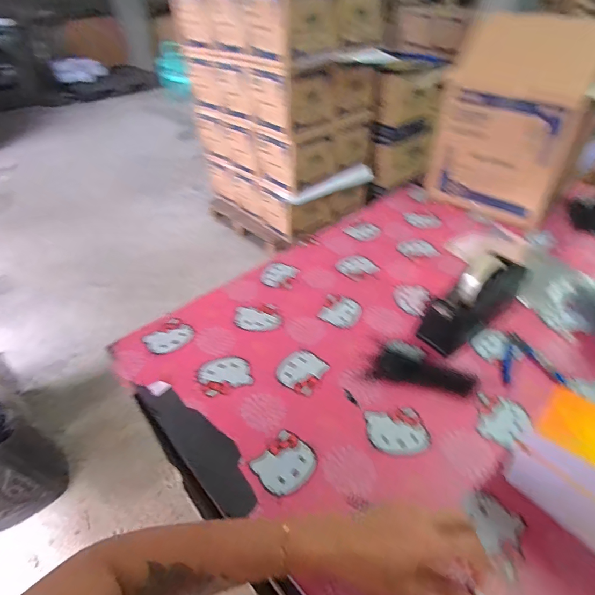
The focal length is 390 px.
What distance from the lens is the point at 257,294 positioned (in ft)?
2.581

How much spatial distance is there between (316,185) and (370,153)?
1.524 feet

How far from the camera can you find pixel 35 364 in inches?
73.62

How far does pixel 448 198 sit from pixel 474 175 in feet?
0.279

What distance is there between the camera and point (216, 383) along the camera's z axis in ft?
2.059

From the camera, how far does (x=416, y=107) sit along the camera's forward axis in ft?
7.733

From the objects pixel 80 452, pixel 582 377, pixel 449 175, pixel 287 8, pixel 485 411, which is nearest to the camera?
pixel 485 411

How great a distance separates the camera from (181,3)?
7.456 ft

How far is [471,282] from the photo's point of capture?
0.647 m

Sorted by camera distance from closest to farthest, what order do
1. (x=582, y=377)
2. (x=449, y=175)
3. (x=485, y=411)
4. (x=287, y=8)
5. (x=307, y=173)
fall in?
1. (x=485, y=411)
2. (x=582, y=377)
3. (x=449, y=175)
4. (x=287, y=8)
5. (x=307, y=173)

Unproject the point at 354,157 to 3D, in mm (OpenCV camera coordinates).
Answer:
(354, -874, 2463)

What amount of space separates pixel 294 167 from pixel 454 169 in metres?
1.299

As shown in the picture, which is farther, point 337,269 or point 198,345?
point 337,269

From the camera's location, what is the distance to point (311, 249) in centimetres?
91.3

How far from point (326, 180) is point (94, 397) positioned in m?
1.689

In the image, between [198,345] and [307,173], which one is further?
[307,173]

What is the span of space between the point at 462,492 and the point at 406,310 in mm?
339

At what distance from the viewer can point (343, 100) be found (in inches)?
84.76

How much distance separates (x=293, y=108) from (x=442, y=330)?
1655 millimetres

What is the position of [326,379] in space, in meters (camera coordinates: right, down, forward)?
(0.046, 0.131, 0.625)

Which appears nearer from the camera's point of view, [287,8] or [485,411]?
[485,411]

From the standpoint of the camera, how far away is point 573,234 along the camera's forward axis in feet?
3.055

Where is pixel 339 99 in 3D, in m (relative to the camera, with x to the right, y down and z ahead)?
(0.228, -1.072, 2.136)
